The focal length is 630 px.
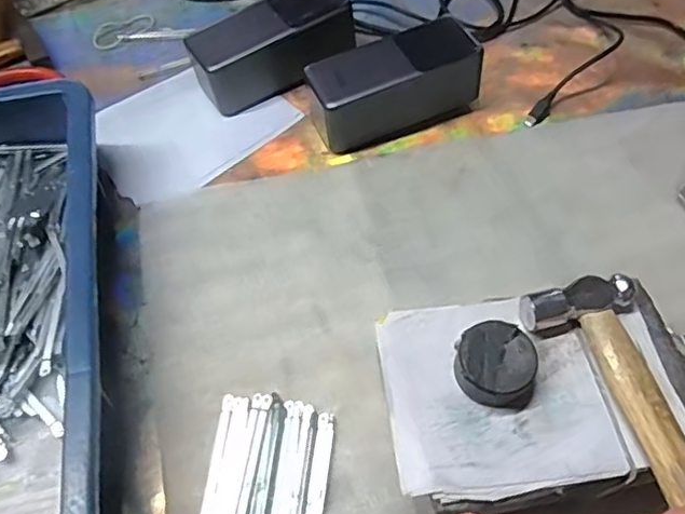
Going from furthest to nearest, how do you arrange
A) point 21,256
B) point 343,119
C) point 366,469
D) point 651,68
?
point 651,68 → point 343,119 → point 21,256 → point 366,469

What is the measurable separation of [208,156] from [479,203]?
20.6 cm

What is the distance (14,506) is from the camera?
34.7 centimetres

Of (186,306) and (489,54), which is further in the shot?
(489,54)

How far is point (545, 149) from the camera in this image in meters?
0.476

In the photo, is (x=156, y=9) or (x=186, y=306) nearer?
(x=186, y=306)

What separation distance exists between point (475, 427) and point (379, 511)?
82 millimetres

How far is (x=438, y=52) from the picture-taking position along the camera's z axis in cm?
45.8

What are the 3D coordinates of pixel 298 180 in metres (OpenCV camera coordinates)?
(-0.033, -0.056, 0.464)

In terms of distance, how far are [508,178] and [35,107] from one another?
0.330 m

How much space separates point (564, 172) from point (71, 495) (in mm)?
380

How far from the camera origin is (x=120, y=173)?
46.4 cm

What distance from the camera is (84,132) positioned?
0.398 meters

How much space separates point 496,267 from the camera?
0.422m

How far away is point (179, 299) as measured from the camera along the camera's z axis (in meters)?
0.411

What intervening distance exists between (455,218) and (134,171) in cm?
23.8

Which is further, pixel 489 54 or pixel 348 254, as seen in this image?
pixel 489 54

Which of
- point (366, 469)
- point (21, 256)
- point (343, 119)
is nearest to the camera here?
point (366, 469)

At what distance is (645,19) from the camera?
21.43 inches

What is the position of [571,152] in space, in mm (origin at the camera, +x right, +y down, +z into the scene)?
(175, -80, 474)

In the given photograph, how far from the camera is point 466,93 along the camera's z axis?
471mm

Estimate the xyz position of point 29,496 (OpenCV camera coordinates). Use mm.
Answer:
(-172, 131, 351)

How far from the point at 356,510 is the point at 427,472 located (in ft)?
0.243
